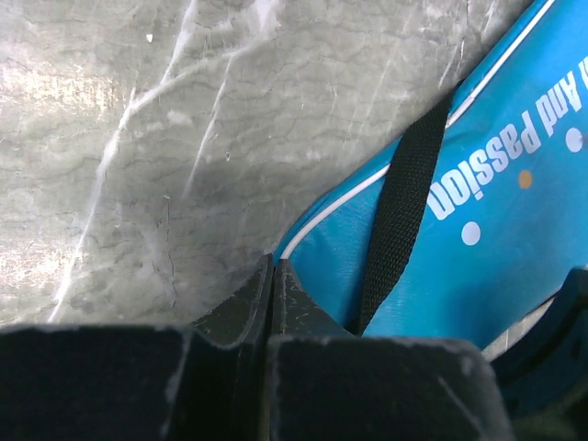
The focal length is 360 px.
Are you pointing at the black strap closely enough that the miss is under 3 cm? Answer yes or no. No
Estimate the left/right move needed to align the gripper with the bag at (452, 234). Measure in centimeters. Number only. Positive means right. 8.4
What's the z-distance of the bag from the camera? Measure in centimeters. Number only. 17.5
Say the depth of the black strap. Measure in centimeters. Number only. 16.9
